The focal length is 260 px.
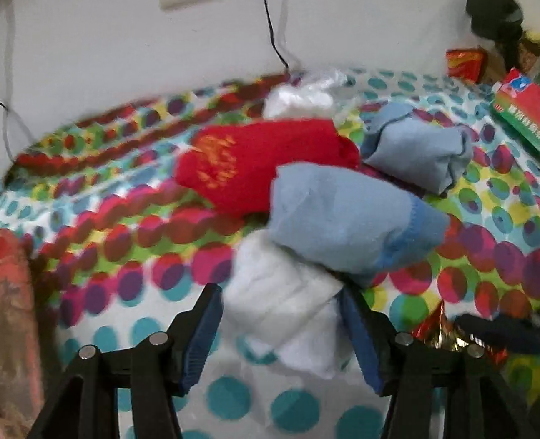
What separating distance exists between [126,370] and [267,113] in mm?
195

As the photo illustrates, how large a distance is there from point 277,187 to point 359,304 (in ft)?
0.19

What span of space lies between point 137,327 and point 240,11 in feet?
0.93

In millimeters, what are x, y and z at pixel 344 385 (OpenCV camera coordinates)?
(36, 82, 103)

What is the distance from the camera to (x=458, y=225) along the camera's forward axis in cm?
14.2

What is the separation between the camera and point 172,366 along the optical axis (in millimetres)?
66

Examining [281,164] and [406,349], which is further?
[281,164]

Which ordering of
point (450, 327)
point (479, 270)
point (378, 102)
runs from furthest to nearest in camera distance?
point (378, 102) → point (479, 270) → point (450, 327)

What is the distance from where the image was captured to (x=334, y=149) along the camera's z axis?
13.0cm

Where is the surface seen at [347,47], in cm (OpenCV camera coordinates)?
(8.9, -20.2, 24.0)

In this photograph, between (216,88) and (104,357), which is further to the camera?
(216,88)

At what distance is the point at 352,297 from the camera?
99 millimetres

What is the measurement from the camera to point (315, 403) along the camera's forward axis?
100mm

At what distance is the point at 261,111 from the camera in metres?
0.23

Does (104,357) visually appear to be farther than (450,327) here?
No

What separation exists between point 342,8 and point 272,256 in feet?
0.89

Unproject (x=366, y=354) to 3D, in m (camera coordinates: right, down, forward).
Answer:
(0.032, 0.046, 0.074)

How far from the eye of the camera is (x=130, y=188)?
0.632 feet

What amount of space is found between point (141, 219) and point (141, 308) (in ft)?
0.22

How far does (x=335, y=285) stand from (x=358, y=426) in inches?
3.00

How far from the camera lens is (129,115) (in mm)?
245

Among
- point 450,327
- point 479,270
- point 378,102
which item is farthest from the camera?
point 378,102

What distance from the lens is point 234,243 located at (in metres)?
0.16
